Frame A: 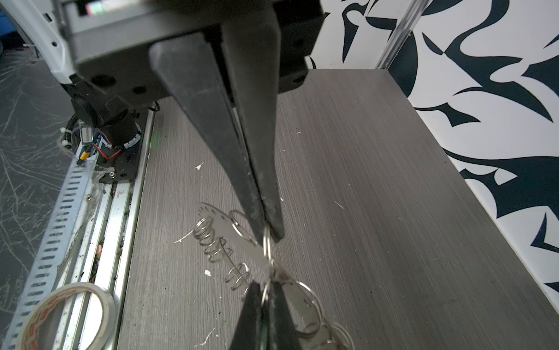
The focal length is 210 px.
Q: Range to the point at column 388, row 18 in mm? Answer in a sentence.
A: From the viewpoint of this photo, the point at column 388, row 18 is 666 mm away.
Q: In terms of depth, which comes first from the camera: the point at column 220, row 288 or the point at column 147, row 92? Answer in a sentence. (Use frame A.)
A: Weighing the point at column 220, row 288 against the point at column 147, row 92 for camera distance, the nearer is the point at column 147, row 92.
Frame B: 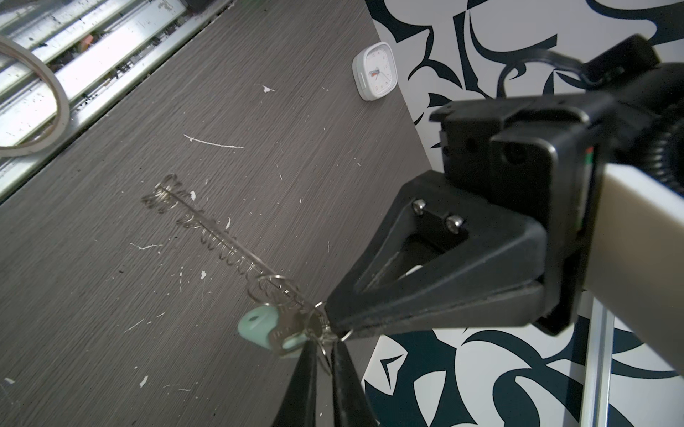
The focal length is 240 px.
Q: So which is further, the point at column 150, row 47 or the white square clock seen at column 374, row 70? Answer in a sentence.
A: Checking the point at column 150, row 47 against the white square clock seen at column 374, row 70, the farther from the camera turns out to be the white square clock seen at column 374, row 70.
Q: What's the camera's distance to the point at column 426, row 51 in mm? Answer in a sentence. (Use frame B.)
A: The depth of the point at column 426, row 51 is 594 mm.
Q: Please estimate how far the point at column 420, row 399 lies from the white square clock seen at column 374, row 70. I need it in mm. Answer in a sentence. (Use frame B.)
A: The segment joining the point at column 420, row 399 and the white square clock seen at column 374, row 70 has a length of 710 mm.
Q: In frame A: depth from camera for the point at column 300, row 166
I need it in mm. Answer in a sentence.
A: The z-distance from the camera to the point at column 300, row 166 is 467 mm.
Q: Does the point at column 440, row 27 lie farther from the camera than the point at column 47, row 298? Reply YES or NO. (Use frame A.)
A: YES
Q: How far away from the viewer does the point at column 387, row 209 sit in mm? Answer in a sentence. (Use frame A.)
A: The camera is separated from the point at column 387, row 209 by 452 mm.
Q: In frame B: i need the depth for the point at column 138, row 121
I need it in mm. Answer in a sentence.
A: The point at column 138, row 121 sits 276 mm from the camera.
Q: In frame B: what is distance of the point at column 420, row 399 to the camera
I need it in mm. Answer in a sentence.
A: The depth of the point at column 420, row 399 is 572 mm.
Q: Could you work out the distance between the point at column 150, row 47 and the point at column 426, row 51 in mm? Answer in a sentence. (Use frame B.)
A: The point at column 150, row 47 and the point at column 426, row 51 are 588 mm apart.
